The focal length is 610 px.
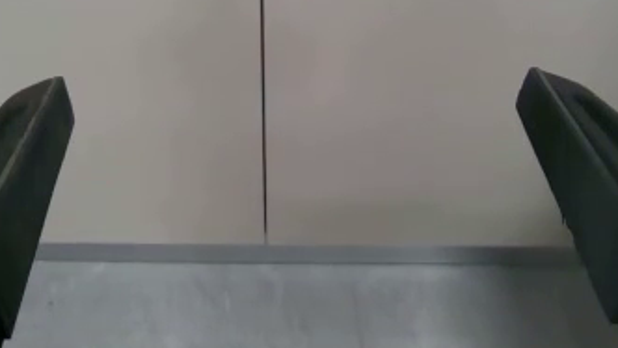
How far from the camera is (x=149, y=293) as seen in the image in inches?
33.73

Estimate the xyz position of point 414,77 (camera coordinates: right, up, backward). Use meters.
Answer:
(0.104, 0.097, -0.607)

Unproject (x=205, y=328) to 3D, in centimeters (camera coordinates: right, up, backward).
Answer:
(-14.2, -21.0, -83.0)

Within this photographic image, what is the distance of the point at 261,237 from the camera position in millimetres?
787

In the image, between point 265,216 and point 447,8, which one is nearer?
point 447,8

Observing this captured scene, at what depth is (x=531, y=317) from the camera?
2.871 ft

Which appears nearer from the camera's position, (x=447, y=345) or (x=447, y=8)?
(x=447, y=8)

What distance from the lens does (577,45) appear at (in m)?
0.591

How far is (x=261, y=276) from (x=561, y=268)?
0.442 m

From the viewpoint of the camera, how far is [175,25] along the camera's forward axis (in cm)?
54.3

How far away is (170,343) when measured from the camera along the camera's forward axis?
810mm

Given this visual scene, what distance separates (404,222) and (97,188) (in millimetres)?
381

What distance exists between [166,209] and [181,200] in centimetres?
2.6

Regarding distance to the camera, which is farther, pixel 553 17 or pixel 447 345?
pixel 447 345

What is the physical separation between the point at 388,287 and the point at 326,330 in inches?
4.48

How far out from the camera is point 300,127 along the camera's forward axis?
649mm

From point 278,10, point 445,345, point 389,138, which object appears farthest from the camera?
point 445,345

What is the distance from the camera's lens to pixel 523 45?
0.587m

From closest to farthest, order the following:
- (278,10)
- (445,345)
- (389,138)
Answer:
(278,10) < (389,138) < (445,345)

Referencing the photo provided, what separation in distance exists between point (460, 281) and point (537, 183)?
23.0 cm

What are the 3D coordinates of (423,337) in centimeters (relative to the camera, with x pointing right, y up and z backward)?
(15.1, -21.8, -84.4)

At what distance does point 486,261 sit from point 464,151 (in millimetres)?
295

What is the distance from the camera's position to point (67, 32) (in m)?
0.538
